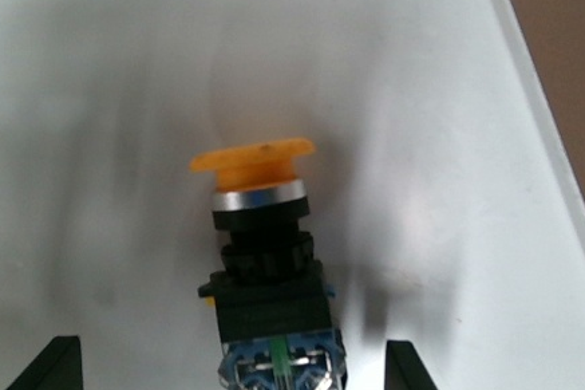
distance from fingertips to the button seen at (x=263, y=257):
38 mm.
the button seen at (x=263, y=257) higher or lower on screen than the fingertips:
Higher.
